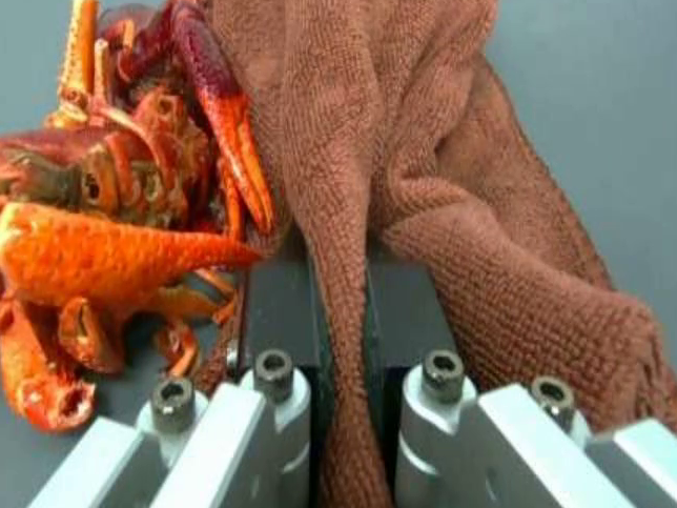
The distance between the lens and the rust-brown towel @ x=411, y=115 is 0.146 m.
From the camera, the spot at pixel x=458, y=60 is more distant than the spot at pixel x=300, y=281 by 0.048 m.
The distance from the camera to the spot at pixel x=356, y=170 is 0.123 m.
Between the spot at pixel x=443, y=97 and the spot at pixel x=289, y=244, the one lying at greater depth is the spot at pixel x=443, y=97.
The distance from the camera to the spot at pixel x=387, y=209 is 0.136 m.
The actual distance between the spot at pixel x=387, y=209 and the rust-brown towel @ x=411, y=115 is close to 0.024 m.
